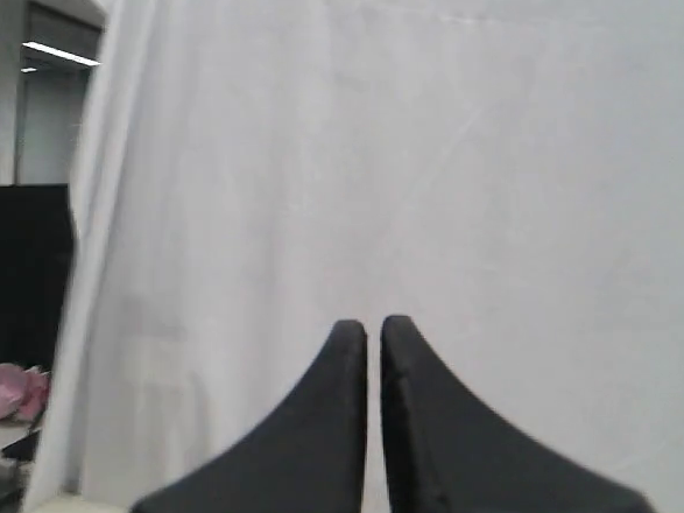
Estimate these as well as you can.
**The point at (x=598, y=362) — depth? Tell me briefly.**
74.3 cm or so.

**Tell me how far into the scene the point at (x=125, y=178) sits, measured from the camera. Tell me briefly.**
94.5 cm from the camera.

**Measure the point at (x=68, y=485) to the point at (x=364, y=159), straight line. Answer in a sentence.**
My estimate is 78.1 cm.

